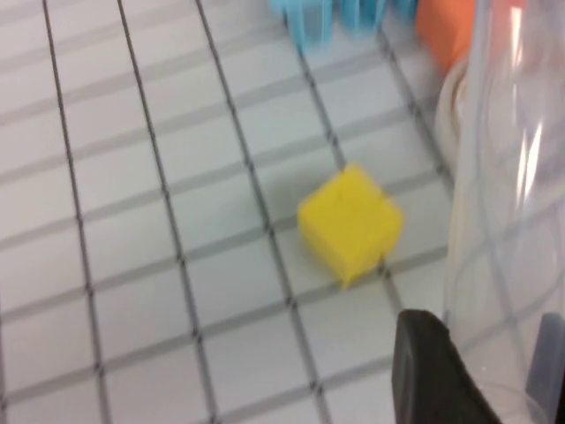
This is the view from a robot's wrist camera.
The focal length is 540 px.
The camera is 25.5 cm above the table.
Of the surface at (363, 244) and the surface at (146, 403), the surface at (146, 403) is lower.
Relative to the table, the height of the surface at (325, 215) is 3.3 cm.
